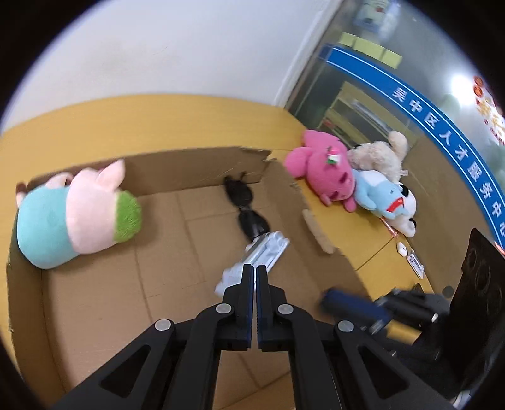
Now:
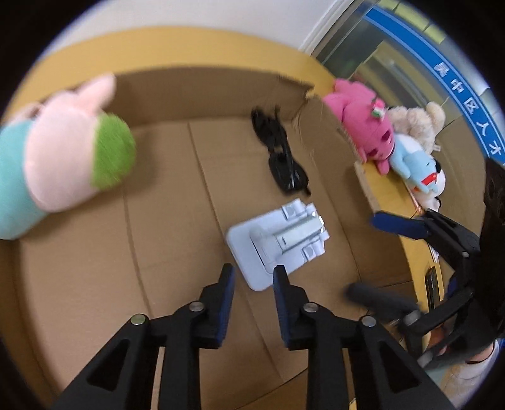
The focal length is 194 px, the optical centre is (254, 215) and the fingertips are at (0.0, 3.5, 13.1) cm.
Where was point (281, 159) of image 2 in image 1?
[246, 216]
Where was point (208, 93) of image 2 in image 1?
[189, 170]
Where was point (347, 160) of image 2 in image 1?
[300, 209]
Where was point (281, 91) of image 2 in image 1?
[245, 160]
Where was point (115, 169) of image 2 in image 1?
[130, 229]
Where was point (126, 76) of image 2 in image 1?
[130, 158]
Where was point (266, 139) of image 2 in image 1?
[236, 200]
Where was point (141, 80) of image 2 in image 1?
[140, 161]
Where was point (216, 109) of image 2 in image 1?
[196, 180]
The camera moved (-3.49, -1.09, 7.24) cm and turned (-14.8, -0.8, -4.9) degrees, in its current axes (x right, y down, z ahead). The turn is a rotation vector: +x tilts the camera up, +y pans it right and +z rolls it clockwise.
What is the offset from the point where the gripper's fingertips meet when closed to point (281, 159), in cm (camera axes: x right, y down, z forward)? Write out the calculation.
In image 1: (246, 216)
Lens distortion: small
Corrected for the turn = (246, 216) rotated by (14.8, 0.8, 4.9) degrees = (251, 164)
Parallax in x = 251 - 281 = -30 px
Pixels from centre = 251 - 254 = -3 px
Depth = (focal length * move right - pixels from centre * move ahead) / parallax = (194 * (-3.49) - (-3) * 7.24) / (-30) = (-677.06 - (-21.72)) / (-30) = -655.34 / (-30) = 21.8 cm
Right of the camera ≈ 3.1 cm
Down from the camera ≈ -6.5 cm
From the fingertips = (right, down, depth) - fingertips = (3.1, -6.5, 21.8) - (0.0, 3.5, 13.1) = (3.1, -10.0, 8.7) cm
Would the fingertips close on that exact spot? no
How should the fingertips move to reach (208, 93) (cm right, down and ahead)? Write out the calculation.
In image 1: (189, 170)
Lens distortion: too large to triangulate
Depth by eye ≈ 18.6 cm
Right of the camera ≈ -5.3 cm
Down from the camera ≈ -14.0 cm
From the fingertips = (right, down, depth) - fingertips = (-5.3, -14.0, 18.6) - (0.0, 3.5, 13.1) = (-5.3, -17.5, 5.5) cm
Would the fingertips close on that exact spot? no
